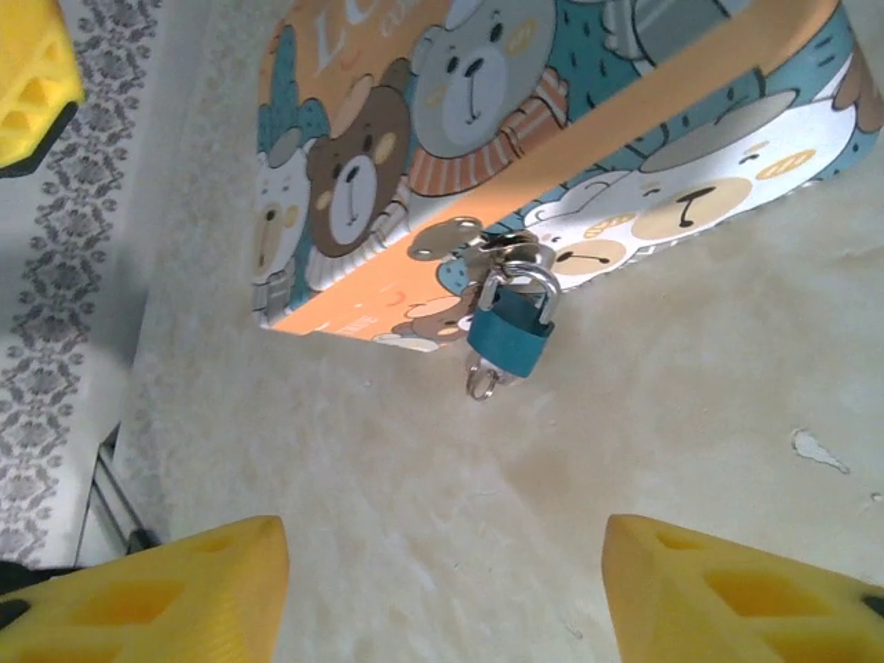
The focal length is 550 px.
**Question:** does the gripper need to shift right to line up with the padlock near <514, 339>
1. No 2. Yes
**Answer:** 2. Yes

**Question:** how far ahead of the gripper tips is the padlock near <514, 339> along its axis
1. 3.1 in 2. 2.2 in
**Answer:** 1. 3.1 in

